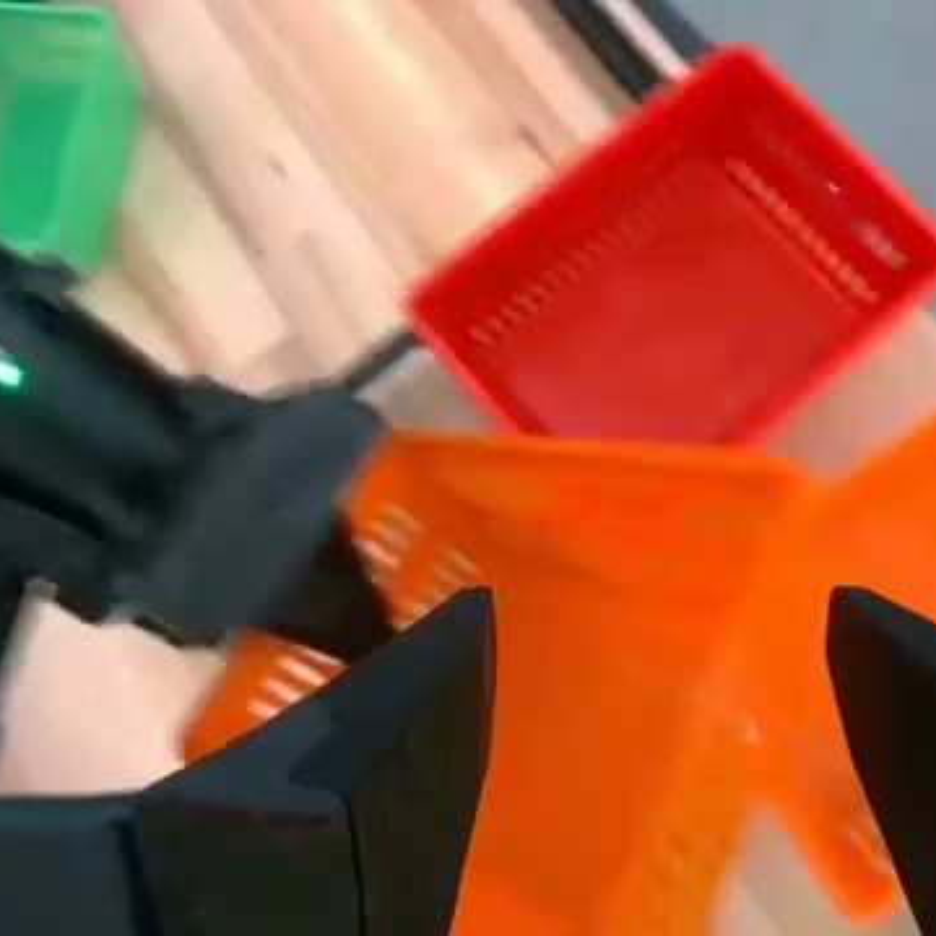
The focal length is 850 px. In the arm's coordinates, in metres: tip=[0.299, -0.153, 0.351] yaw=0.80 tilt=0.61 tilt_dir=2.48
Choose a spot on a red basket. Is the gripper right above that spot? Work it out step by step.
Red basket: at (718, 256)
Where the gripper would land: (665, 674)
Gap right in the image ≈ 0.024 m
Gap up in the image ≈ 0.162 m
Image right, in the arm's axes = (cos(yaw), sin(yaw)) = (cos(0.80), sin(0.80)) = (0.697, 0.717)
Image up, in the arm's axes = (-sin(yaw), cos(yaw)) = (-0.717, 0.697)
Move = gap right * image right + gap up * image up = 0.024 * (0.697, 0.717) + 0.162 * (-0.717, 0.697) = (-0.099, 0.130) m
Goal = tip + move = (0.299, -0.153) + (-0.099, 0.130) = (0.200, -0.023) m
Length of the move = sqrt((-0.099)^2 + 0.130^2) = 0.163 m
Lined up (within 0.02 m)? 0.163 >= 0.02, so no
